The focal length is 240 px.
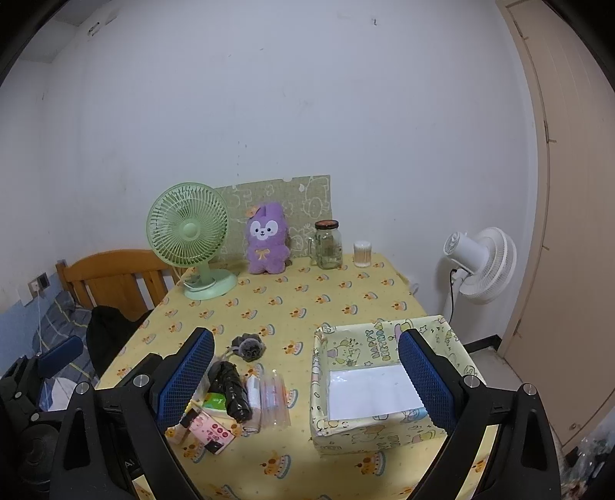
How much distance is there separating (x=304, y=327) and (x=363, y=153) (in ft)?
1.895

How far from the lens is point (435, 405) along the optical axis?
6.8 cm

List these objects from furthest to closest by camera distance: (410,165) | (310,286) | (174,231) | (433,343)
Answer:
(410,165)
(310,286)
(174,231)
(433,343)

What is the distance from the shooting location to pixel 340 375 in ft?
1.108

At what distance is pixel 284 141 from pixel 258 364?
0.642 metres

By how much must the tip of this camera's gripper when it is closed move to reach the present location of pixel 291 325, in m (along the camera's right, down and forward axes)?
(-0.030, 0.091, 0.360)

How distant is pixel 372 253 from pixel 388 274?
6.96 inches

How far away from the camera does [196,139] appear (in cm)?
66.0

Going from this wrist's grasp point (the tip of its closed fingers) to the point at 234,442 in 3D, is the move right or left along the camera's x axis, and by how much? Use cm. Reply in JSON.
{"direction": "left", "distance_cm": 9.8}

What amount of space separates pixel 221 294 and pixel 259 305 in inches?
5.61

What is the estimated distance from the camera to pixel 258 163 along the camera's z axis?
70.9 centimetres

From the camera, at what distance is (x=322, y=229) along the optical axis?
0.685 m

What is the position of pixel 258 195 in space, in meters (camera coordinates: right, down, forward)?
(-0.154, -0.229, 0.751)

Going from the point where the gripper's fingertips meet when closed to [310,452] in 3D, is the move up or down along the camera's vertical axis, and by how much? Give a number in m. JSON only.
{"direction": "down", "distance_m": 0.200}

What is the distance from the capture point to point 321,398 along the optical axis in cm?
23.0

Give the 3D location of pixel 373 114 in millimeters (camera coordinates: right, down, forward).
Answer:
(223, -495, 646)

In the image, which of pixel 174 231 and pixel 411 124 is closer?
pixel 174 231

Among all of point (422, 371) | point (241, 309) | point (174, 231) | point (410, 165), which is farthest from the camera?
point (410, 165)

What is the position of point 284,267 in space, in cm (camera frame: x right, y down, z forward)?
(-6.6, 0.8, 74.4)

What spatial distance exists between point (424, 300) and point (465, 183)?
1.702 ft

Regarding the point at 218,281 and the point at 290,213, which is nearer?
the point at 218,281

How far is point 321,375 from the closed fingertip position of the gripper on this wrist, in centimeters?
15.9

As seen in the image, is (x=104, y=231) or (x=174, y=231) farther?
(x=104, y=231)

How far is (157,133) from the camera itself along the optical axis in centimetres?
63.4

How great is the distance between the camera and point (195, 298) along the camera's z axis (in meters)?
0.621

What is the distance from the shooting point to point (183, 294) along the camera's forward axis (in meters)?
0.649

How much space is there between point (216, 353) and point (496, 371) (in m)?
1.436
